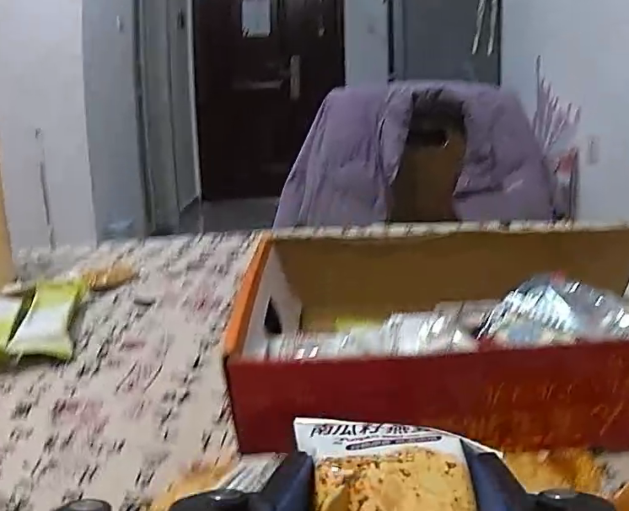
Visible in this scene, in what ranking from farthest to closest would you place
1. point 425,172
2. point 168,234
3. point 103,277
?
point 168,234 → point 425,172 → point 103,277

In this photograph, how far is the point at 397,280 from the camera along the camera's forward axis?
19.72 inches

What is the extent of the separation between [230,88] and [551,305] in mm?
4678

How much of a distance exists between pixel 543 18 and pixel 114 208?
2.197 meters

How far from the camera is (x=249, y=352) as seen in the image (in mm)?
310

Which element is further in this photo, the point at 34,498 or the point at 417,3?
the point at 417,3

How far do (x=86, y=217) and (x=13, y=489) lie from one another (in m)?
2.685

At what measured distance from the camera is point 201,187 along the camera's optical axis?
4.974 m

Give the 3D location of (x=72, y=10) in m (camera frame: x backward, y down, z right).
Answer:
(-2.558, -1.111, -1.109)

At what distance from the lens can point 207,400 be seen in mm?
385

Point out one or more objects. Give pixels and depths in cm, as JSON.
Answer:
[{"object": "oat-crisp packet", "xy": [392, 510], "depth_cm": 12.5}]

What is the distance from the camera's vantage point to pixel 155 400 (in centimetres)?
39.0

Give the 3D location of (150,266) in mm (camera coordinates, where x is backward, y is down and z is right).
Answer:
(-692, 11, -184)

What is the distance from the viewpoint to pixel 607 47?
5.858 feet

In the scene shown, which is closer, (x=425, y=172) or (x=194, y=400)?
(x=194, y=400)

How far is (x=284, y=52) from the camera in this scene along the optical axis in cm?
471.9

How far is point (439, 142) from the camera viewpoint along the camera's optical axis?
134.8cm

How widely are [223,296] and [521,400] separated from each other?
13.88 inches
